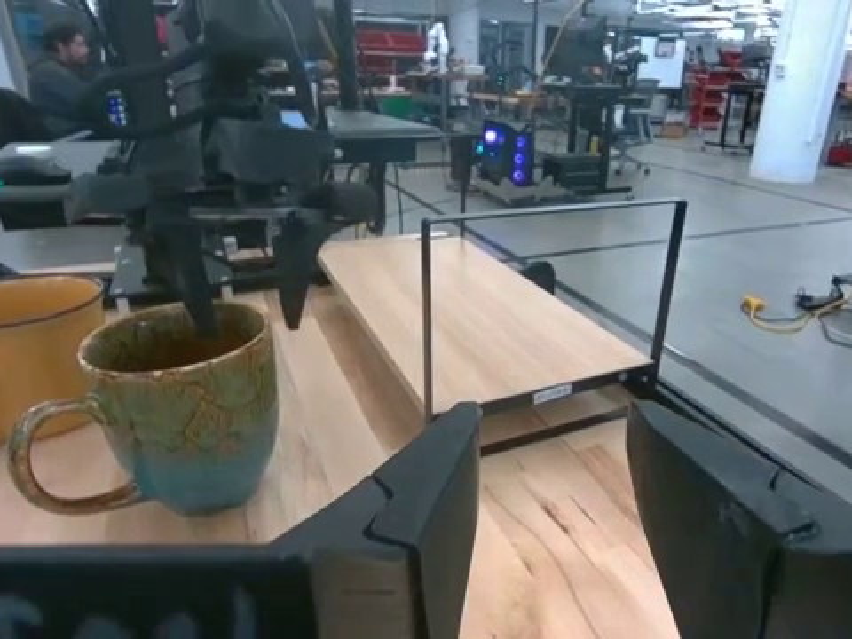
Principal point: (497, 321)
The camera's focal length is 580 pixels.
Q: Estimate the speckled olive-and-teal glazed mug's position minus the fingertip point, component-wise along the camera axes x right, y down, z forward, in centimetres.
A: -18.1, 2.6, 20.1
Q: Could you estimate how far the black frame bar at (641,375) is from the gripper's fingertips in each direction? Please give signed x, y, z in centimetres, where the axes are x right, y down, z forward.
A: 11.0, 2.6, 37.7
